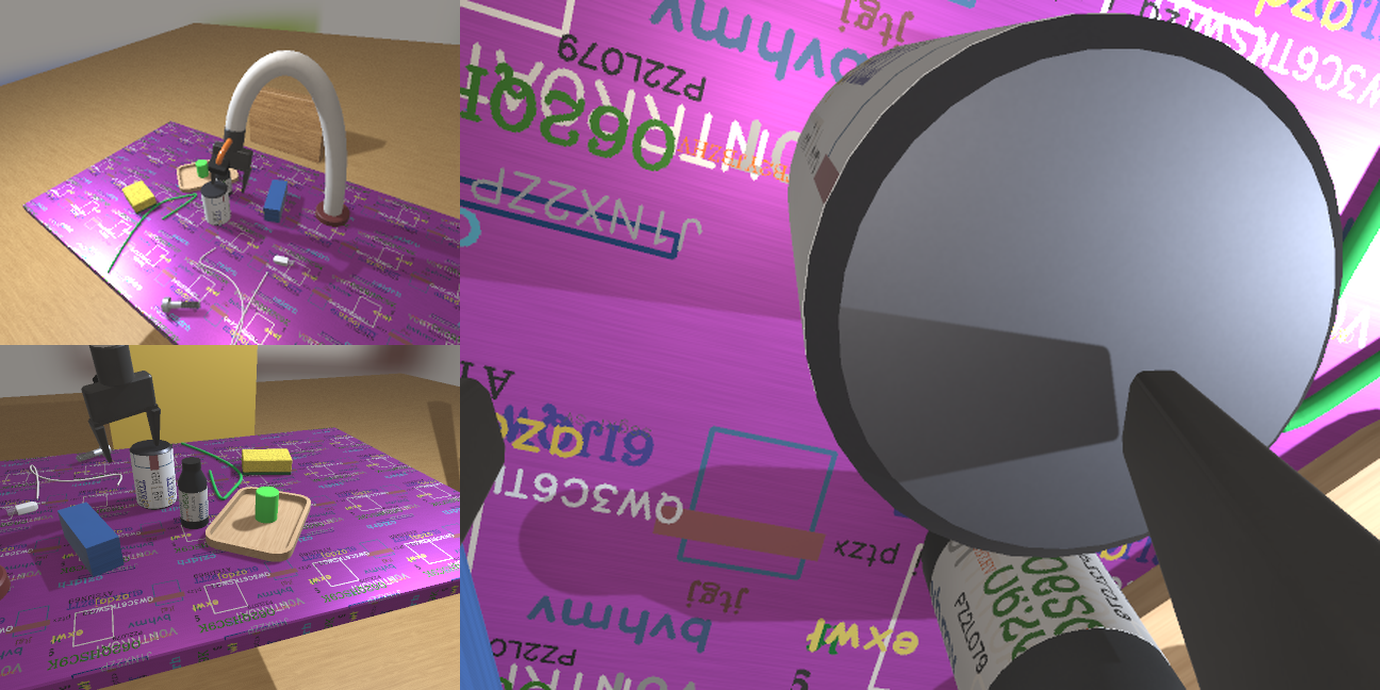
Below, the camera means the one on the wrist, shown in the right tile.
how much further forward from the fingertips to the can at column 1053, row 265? 0.005 m
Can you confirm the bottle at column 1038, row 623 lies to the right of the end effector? Yes
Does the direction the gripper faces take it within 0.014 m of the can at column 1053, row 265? No
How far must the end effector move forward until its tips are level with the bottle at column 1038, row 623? 0.040 m
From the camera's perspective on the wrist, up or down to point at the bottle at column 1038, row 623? Down
